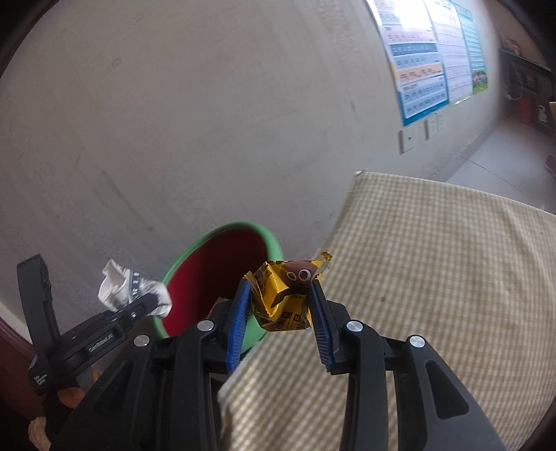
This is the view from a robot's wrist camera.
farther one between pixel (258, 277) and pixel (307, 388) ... pixel (307, 388)
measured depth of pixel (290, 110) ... 0.411 m
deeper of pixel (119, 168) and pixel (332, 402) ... pixel (119, 168)
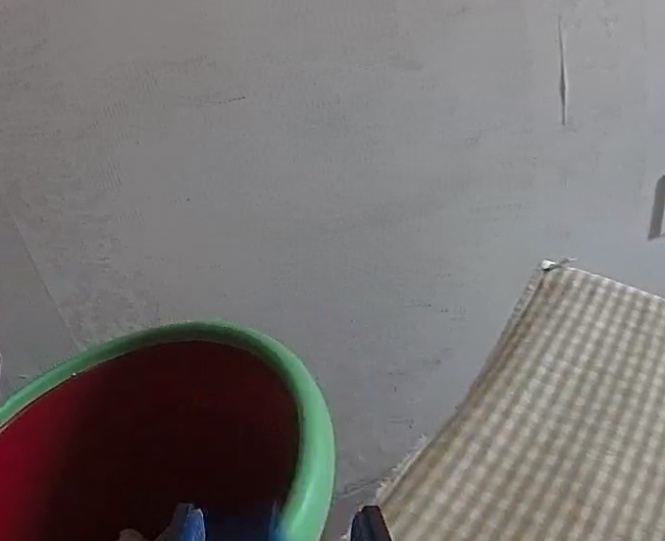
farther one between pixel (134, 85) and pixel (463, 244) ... pixel (463, 244)
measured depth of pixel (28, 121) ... 0.400 m
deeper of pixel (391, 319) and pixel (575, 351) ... pixel (391, 319)
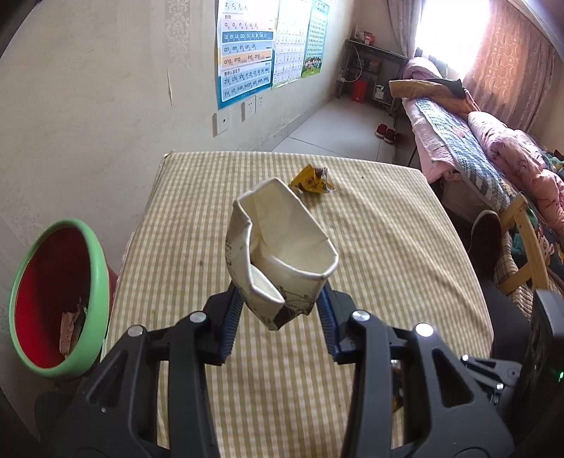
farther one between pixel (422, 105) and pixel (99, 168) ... pixel (422, 105)
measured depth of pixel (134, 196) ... 0.496 m
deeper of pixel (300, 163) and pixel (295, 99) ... pixel (295, 99)
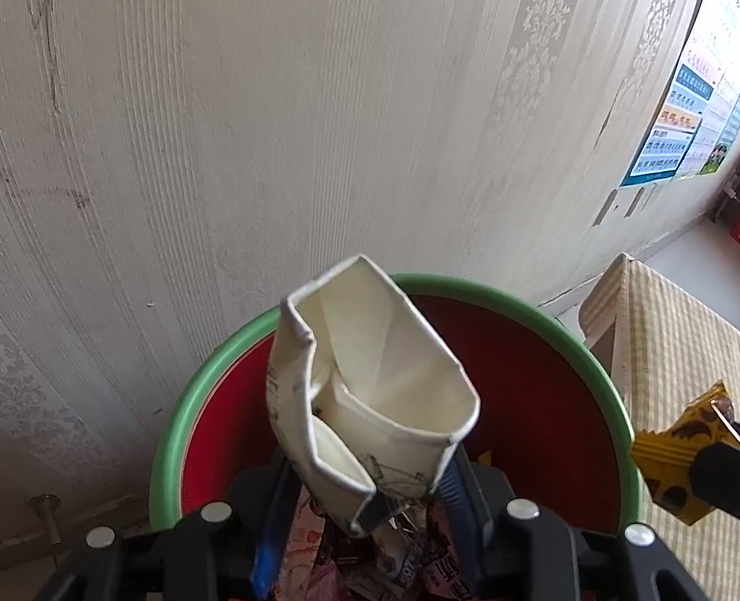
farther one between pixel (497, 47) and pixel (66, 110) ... pixel (497, 47)
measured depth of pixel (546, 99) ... 0.362 m
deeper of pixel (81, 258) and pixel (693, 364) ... pixel (693, 364)
